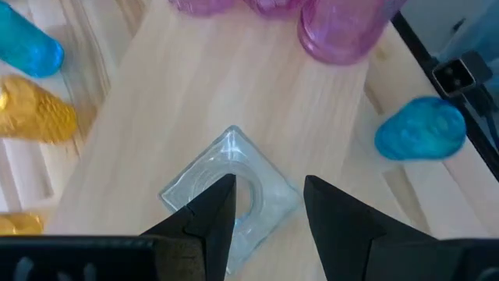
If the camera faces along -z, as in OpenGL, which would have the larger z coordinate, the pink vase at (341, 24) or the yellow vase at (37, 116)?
the pink vase
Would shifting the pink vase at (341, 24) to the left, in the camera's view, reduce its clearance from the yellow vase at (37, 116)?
yes
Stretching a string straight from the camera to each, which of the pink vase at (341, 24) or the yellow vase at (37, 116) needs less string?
the pink vase
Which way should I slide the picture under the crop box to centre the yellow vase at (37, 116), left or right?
right
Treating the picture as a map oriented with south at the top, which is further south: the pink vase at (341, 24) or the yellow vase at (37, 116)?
the pink vase
